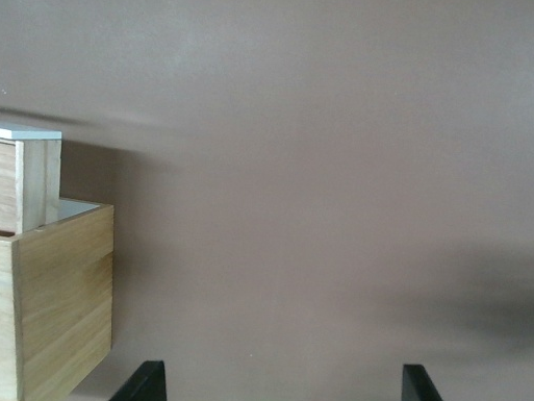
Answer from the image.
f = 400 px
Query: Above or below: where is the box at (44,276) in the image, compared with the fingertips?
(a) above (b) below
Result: a
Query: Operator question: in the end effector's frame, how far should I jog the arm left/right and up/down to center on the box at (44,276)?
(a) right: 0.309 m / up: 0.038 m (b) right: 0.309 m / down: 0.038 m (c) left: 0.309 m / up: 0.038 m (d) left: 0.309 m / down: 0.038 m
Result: d
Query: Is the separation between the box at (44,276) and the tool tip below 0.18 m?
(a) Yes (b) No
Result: b
